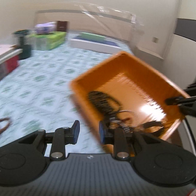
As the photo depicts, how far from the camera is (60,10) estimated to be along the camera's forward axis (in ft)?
4.252

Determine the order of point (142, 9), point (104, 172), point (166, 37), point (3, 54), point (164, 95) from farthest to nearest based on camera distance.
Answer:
point (166, 37)
point (142, 9)
point (3, 54)
point (164, 95)
point (104, 172)

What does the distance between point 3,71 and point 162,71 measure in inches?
80.57

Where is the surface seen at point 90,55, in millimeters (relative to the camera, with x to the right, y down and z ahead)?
(-43, -255, 637)

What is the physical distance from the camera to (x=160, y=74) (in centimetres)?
25.0

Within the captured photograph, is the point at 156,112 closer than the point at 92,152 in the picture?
No

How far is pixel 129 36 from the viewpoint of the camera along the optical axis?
1.466 meters

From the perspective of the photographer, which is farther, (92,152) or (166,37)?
(166,37)

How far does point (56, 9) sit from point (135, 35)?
131.2cm

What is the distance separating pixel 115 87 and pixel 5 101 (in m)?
0.340

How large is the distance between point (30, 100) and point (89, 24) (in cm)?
157.3

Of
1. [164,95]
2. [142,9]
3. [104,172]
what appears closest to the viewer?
[104,172]

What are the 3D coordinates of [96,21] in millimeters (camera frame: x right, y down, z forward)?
(2, -1117, 1373)

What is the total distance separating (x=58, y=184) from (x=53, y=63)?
0.516 meters

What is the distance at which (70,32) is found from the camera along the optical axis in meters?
1.403

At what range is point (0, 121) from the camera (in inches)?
7.81

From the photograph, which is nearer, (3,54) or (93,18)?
(3,54)

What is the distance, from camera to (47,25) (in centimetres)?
59.6

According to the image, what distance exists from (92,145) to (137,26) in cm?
176.5

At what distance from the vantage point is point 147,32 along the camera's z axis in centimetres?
143.9

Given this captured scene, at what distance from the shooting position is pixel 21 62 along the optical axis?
44.8cm

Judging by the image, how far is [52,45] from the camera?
0.609m

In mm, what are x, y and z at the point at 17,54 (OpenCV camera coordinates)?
(-352, -194, 376)
